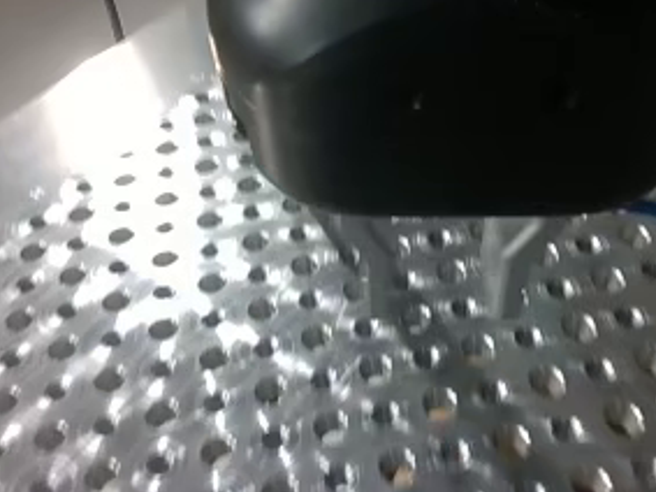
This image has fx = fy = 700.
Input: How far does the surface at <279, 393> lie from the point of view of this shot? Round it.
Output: 7 in.
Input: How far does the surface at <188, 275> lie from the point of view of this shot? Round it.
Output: 9 in.
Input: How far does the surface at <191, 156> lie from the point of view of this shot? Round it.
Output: 10 in.
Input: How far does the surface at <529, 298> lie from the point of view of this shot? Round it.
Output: 8 in.
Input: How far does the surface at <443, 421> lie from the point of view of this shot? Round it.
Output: 7 in.
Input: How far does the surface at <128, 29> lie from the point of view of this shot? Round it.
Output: 13 in.
